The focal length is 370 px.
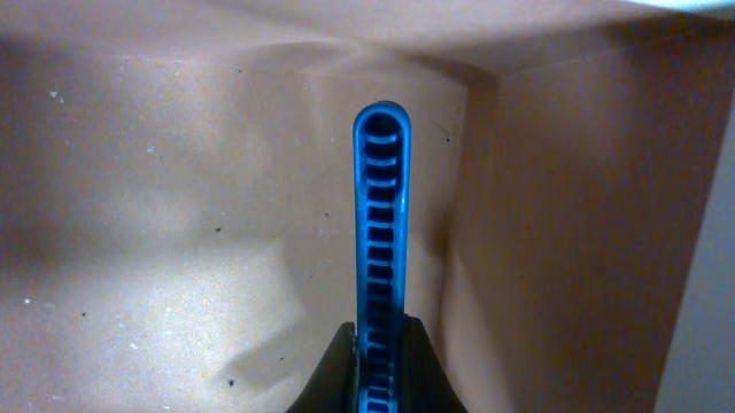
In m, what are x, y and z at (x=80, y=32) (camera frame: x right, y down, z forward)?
(-0.070, -0.043, 0.091)

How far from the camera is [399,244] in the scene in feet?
0.258

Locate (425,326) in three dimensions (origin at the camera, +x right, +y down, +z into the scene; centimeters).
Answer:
(2.3, 4.5, 13.7)

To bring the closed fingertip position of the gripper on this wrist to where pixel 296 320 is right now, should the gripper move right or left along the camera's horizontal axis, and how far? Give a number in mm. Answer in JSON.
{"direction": "left", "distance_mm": 23}

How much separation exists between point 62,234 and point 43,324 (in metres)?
0.029

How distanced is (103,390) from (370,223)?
109 millimetres

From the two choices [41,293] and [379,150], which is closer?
[379,150]

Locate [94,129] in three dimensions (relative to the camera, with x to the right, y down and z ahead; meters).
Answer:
(-0.076, -0.021, 0.104)

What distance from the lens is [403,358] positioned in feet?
0.243

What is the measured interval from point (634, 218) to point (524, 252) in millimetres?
31

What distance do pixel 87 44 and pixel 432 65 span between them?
3.63 inches

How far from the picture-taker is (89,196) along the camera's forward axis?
107 mm

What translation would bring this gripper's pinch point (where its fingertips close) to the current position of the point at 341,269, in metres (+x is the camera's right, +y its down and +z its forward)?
(-0.007, -0.013, 0.032)

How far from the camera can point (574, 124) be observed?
76 mm

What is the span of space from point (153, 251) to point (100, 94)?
4.7 centimetres

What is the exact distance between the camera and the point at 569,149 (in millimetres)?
77

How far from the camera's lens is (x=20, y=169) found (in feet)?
0.335

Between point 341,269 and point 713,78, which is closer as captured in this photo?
point 713,78

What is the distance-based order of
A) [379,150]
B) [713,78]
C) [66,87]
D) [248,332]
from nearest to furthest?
[713,78] → [379,150] → [66,87] → [248,332]

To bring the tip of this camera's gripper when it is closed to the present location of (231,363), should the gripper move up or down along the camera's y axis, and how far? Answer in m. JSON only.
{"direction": "down", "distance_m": 0.019}

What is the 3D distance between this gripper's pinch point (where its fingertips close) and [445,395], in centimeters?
3.7

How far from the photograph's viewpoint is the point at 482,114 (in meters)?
0.112

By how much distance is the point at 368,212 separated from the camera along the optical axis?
0.250 ft

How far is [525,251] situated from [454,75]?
0.186 feet

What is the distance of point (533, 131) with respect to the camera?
0.088m

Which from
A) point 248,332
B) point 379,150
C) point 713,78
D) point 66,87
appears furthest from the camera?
point 248,332

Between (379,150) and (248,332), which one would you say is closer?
(379,150)
